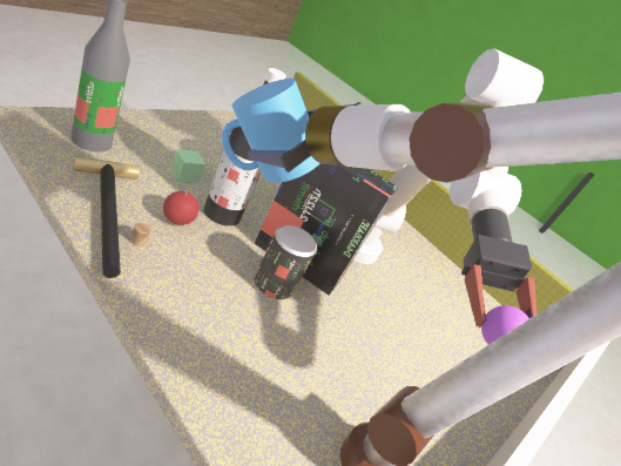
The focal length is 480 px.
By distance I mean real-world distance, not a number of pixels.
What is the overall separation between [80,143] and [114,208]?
0.214m

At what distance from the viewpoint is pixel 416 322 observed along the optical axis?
36.54 inches

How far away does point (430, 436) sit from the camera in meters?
0.560

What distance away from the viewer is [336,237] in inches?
32.57

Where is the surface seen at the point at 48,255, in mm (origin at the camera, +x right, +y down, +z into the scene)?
(-887, 75, 1622)

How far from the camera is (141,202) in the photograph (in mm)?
868

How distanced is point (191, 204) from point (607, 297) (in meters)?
0.636

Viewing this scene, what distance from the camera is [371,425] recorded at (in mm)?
579

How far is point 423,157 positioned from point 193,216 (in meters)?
0.529

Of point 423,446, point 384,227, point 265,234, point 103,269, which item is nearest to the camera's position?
point 423,446

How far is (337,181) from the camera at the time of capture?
2.577ft

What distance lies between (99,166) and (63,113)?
0.218 metres

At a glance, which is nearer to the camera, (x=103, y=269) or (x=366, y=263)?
(x=103, y=269)

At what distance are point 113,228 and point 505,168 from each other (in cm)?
61.1

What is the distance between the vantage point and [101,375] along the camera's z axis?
4.515 feet

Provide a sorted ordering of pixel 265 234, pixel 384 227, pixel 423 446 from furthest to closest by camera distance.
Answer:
pixel 384 227, pixel 265 234, pixel 423 446

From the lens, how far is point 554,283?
1.024m

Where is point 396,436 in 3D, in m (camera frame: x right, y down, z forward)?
(0.099, 0.234, 0.559)

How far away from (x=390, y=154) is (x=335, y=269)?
41.8cm

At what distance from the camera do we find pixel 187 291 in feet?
2.455

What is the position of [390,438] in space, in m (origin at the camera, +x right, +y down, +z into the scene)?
(0.093, 0.239, 0.565)

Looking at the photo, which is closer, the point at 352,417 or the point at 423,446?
the point at 423,446
